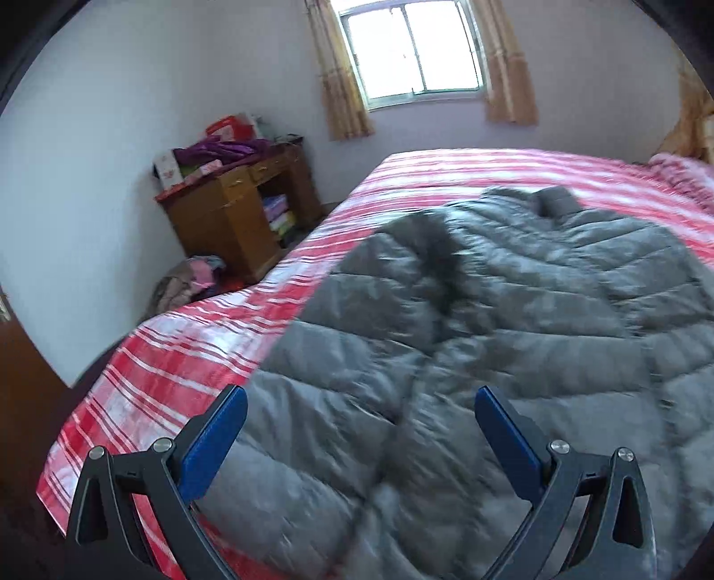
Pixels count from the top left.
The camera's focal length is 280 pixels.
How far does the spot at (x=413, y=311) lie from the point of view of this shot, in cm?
around 23.9 cm
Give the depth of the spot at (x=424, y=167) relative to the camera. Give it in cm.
around 80.9 cm
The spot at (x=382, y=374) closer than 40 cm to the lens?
yes
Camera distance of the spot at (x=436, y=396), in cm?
around 16.9 cm
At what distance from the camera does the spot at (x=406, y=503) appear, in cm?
around 12.2 cm
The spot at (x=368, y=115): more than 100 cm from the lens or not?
yes
